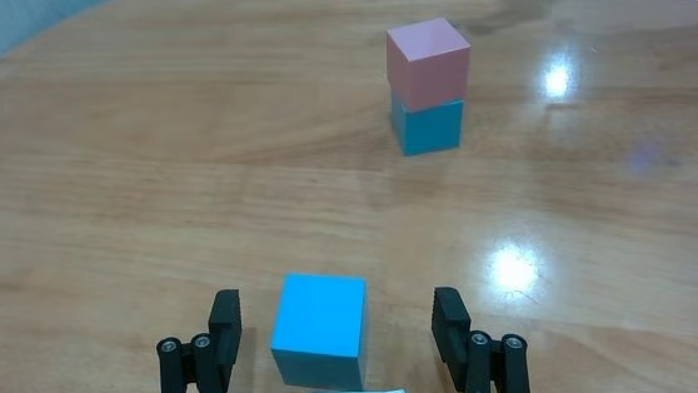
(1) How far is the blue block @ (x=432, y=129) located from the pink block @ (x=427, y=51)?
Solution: 0.044 meters
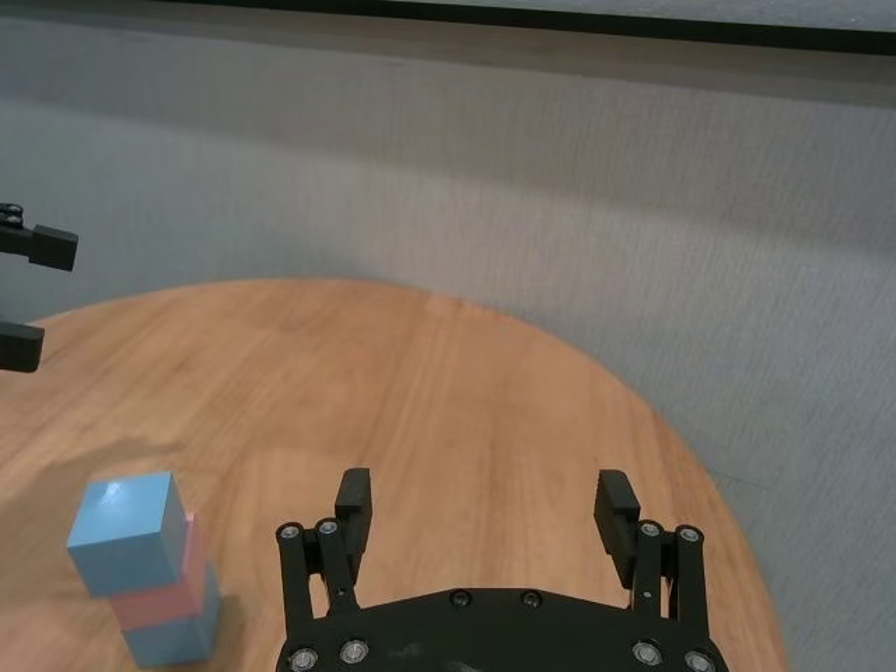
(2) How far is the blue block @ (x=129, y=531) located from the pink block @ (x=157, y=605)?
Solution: 0.046 meters
